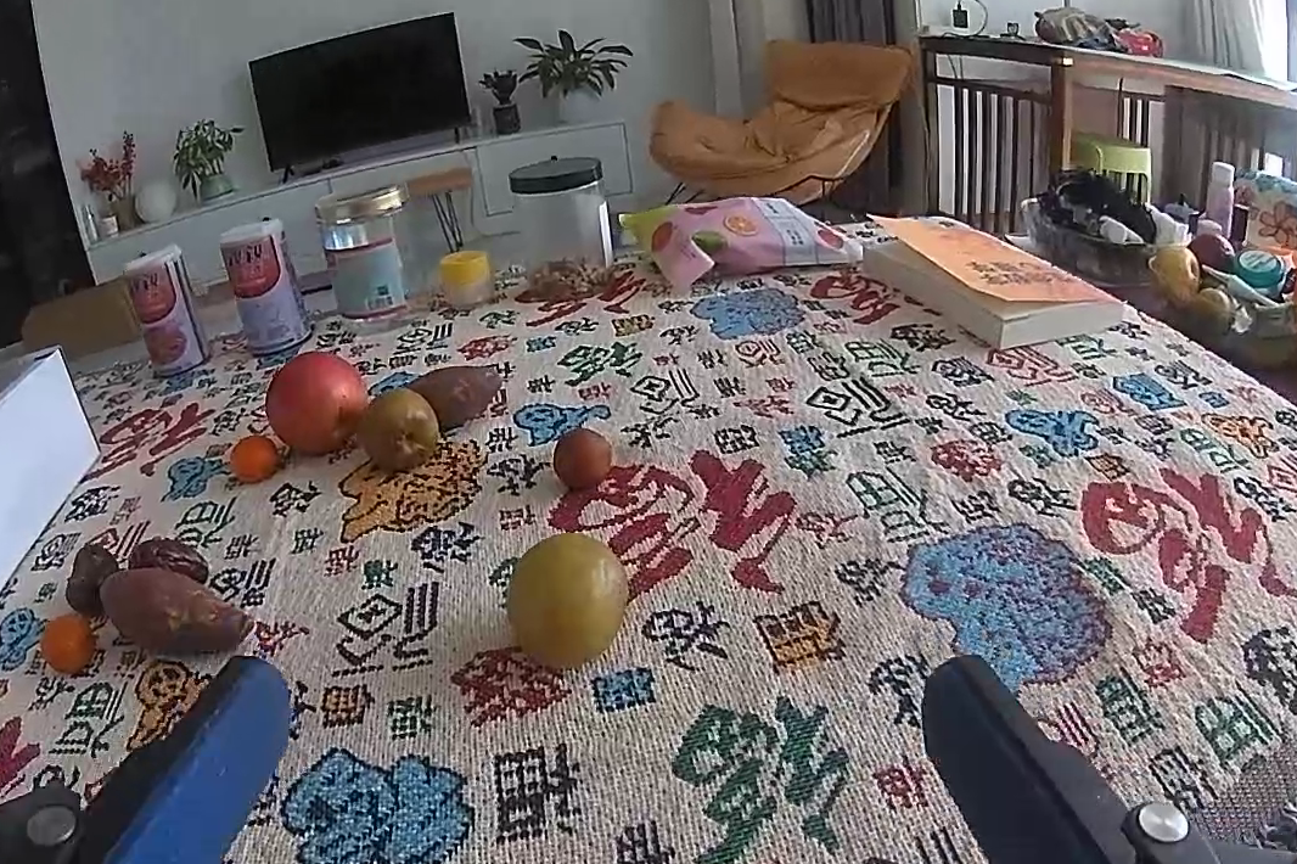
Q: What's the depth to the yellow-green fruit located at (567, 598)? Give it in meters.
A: The range from the camera to the yellow-green fruit located at (567, 598) is 0.277m.
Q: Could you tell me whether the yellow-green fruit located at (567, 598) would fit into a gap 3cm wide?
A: No.
